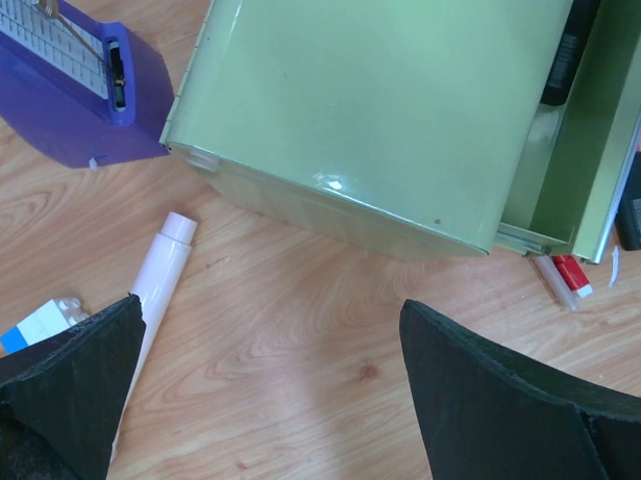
Which way do we move the pale tube to line it up with the gripper, right or left in the photo?
Answer:
Right.
If the small blue-and-white block near x=40, y=323 were picked up and set down at the pale tube, which way would it have moved across the image: left or right?
Answer:
Right.
Will moving the gripper forward by 10 centimetres undershoot the pale tube at the fingertips?
Answer:
Yes.
Would a 5.8 centimetres forward shift leave the gripper's fingertips beyond the small blue-and-white block near x=40, y=323?
Answer:
No.
